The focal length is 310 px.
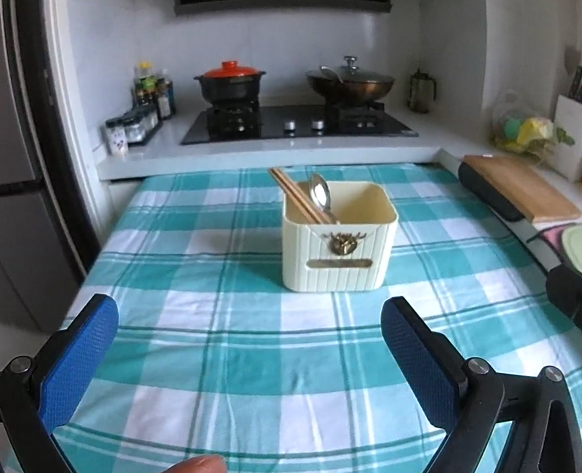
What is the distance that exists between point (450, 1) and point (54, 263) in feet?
5.83

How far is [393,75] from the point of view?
1.25 meters

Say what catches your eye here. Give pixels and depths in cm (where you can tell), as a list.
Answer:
- checked tablecloth (231, 350): 38.8 cm
- metal spoon (321, 195): 49.9 cm
- cream utensil holder (340, 248): 42.4 cm
- cutting board (520, 188)

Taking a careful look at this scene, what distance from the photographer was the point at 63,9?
1.532ft

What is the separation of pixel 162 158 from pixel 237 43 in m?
0.68

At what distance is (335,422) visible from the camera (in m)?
0.31

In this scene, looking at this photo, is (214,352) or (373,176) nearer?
(214,352)

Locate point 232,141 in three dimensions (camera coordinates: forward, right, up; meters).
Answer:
(0.868, -0.165, 0.273)

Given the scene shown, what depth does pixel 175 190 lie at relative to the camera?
0.74m

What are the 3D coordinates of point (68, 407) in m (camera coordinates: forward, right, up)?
(0.064, -0.062, -0.052)

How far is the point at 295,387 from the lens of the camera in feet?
1.14

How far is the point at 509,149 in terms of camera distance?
32.66 inches

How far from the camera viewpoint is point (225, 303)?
0.46 m

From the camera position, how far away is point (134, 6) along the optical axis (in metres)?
0.92

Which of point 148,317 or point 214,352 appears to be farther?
point 148,317

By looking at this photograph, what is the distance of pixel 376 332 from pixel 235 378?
0.651ft

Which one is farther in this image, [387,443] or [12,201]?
[12,201]

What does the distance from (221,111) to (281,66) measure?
41.2cm
